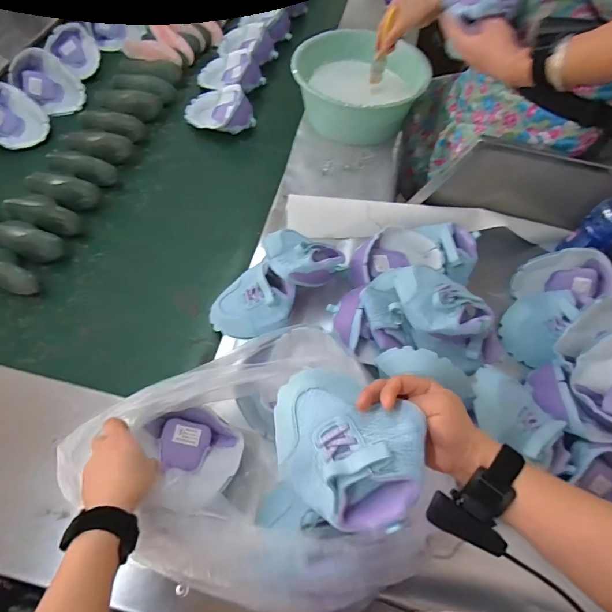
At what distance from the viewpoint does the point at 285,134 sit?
974 millimetres

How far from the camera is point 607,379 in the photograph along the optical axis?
1.919 ft

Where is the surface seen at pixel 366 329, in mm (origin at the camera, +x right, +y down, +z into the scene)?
(95, 38, 626)

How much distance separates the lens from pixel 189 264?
789 mm

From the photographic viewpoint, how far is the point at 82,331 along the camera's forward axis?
0.694 metres

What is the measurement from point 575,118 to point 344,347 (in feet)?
1.699

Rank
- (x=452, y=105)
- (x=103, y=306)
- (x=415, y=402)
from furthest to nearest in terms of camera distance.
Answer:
(x=452, y=105), (x=103, y=306), (x=415, y=402)

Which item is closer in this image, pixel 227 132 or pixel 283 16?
pixel 227 132

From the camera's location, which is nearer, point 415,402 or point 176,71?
point 415,402

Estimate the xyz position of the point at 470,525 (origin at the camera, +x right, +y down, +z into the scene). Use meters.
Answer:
(0.161, 0.214, 0.388)

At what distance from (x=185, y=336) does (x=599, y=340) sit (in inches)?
25.84

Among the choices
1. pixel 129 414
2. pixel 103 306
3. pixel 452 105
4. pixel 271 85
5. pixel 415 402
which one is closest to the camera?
pixel 415 402

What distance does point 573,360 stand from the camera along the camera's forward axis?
61.0 cm

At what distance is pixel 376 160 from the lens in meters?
0.920

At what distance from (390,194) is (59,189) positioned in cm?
69.0

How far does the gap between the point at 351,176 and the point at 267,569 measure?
2.484ft

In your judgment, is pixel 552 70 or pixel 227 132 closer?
pixel 552 70

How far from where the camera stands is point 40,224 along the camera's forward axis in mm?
772

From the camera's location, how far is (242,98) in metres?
0.940

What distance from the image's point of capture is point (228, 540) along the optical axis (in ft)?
1.369

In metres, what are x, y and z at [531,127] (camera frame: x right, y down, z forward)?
(0.384, -0.304, 0.676)

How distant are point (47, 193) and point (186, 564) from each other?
76.0 cm

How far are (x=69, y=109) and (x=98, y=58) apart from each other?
17.4 cm
